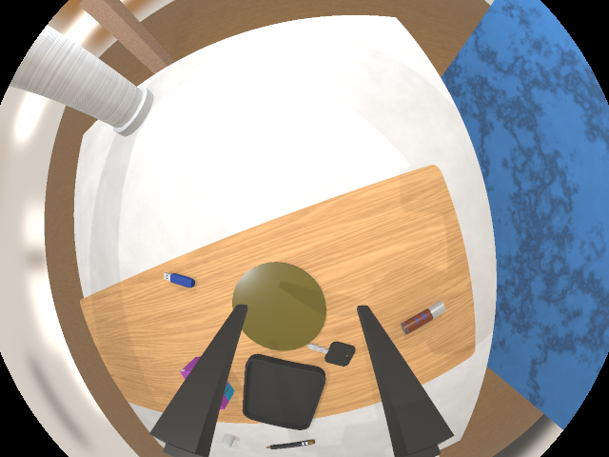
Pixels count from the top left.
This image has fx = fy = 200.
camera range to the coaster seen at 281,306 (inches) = 7.5
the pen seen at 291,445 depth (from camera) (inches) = 7.2
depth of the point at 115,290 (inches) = 8.5
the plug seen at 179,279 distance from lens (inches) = 7.7
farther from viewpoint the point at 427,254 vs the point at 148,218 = point at 148,218
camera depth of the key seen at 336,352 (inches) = 7.3
